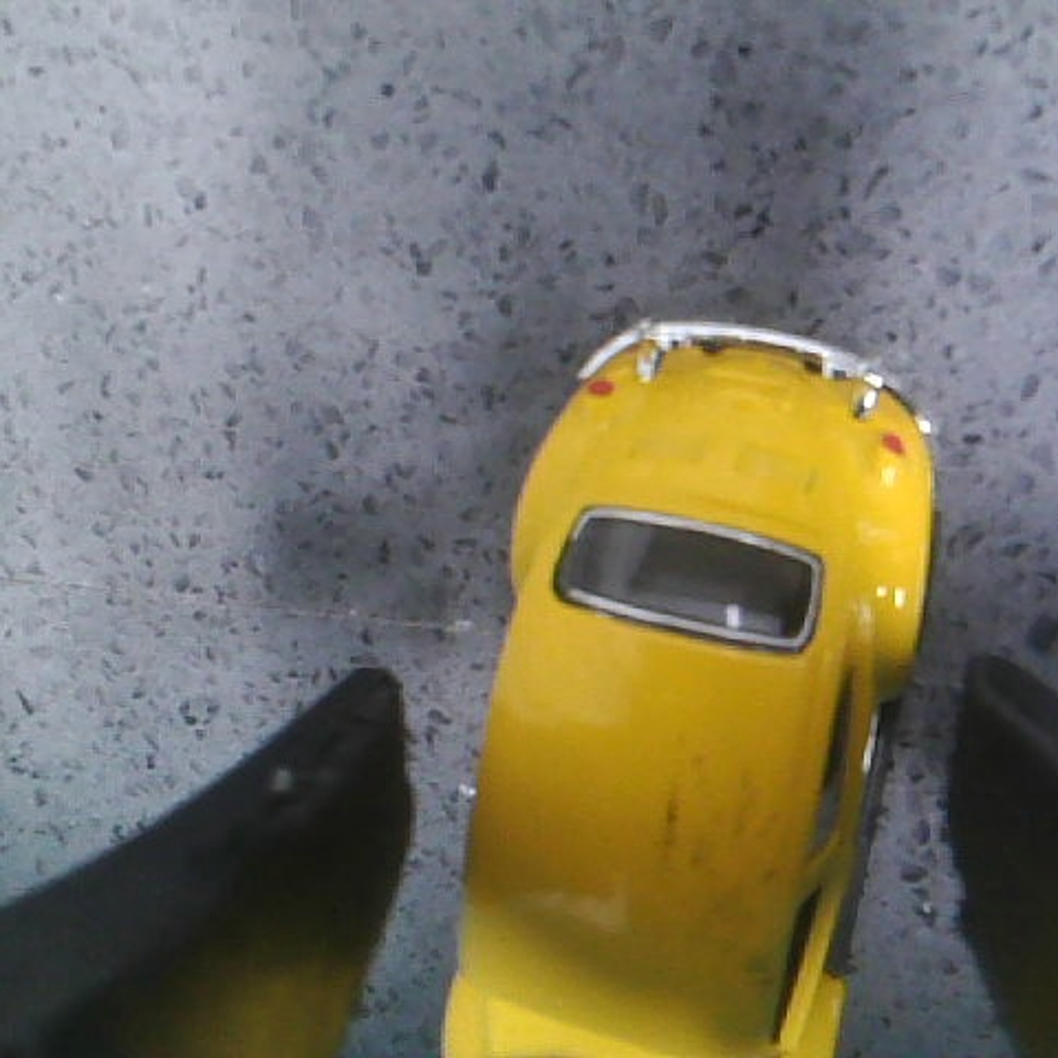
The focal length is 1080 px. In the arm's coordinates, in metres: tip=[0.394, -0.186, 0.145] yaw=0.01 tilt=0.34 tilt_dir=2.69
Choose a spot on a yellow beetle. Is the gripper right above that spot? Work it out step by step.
Yellow beetle: pixel (724, 538)
Going straight down, the gripper lands at: (665, 794)
Gap right in the picture ≈ 0.006 m
Gap up in the picture ≈ 0.030 m
Picture right, in the arm's axes = (cos(yaw), sin(yaw)) = (cos(0.01), sin(0.01)) = (1.000, 0.010)
Picture up, in the arm's axes = (-sin(yaw), cos(yaw)) = (-0.010, 1.000)
Move = gap right × picture right + gap up × picture up = 0.006 × (1.000, 0.010) + 0.030 × (-0.010, 1.000) = (0.006, 0.030) m
New position = tip + move = (0.394, -0.186) + (0.006, 0.030) = (0.400, -0.156) m
Distance to move = √(0.006² + 0.030²) = 0.031 m
Lined up (within 0.02 m)? 0.031 ≥ 0.02, so no
